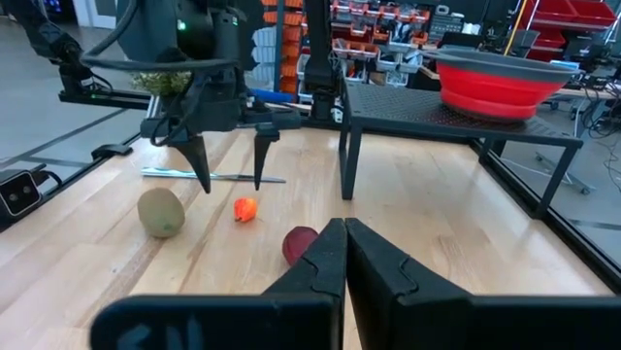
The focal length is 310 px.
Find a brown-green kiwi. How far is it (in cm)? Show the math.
Location: (160, 207)
Opposite edges: (147, 191), (175, 234)
Apparent span = √((175 - 147)² + (234 - 191)²) = 51 px
Real span ≈ 6.1 cm
Distance = focal length · real span / apparent span = 310 · 6.1 / 51 = 37.1 cm
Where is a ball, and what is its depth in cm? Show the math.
Location: (301, 237)
Opposite edges: (284, 255), (310, 228)
Apparent span = √((310 - 284)² + (255 - 228)²) = 37 px
Real span ≈ 4.1 cm
Distance = focal length · real span / apparent span = 310 · 4.1 / 37 = 34.4 cm
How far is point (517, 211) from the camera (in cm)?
51.2
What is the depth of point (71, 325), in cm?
27.1
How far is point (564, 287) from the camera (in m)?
0.368
